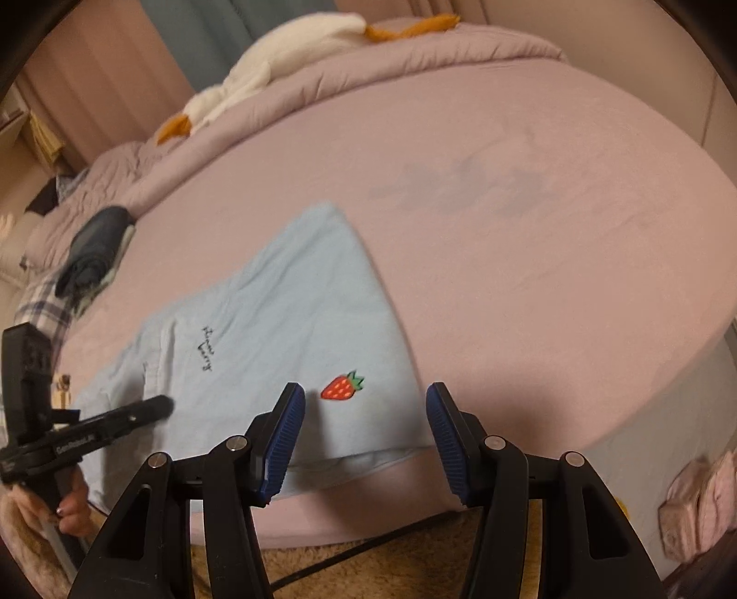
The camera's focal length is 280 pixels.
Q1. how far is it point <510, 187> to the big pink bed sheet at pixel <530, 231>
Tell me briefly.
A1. About 53mm apart.

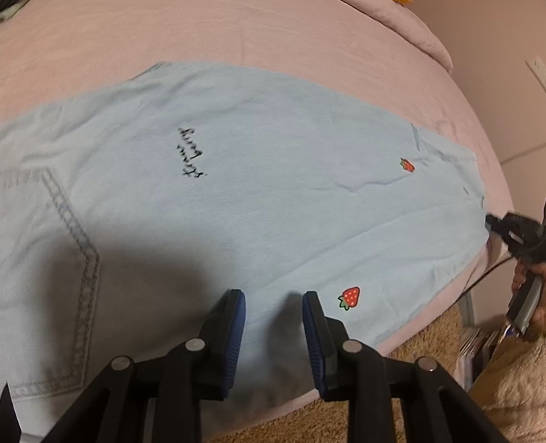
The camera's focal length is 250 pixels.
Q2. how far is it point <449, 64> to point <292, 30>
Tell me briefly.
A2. About 818mm apart.

